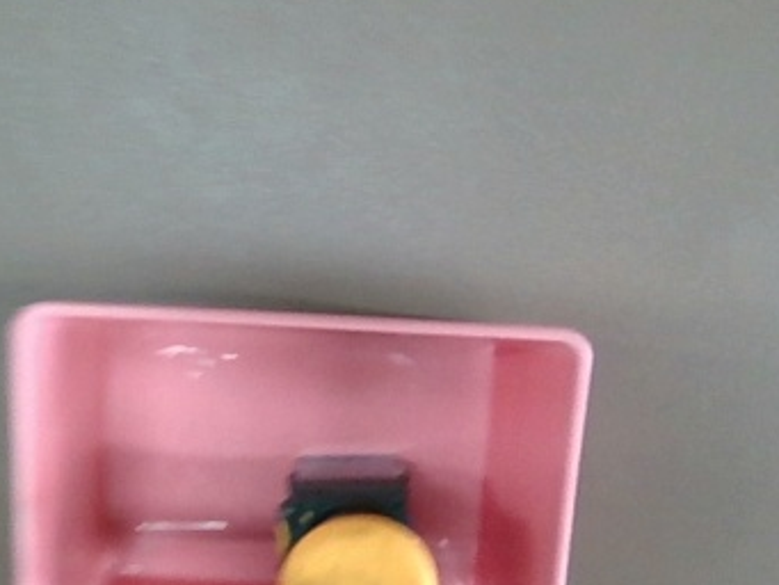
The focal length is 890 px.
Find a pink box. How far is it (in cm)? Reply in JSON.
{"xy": [163, 421], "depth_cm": 29.8}
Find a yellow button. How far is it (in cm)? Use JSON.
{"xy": [359, 581], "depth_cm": 22.1}
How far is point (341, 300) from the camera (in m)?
0.29
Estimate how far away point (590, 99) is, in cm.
27.7
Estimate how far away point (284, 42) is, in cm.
27.6
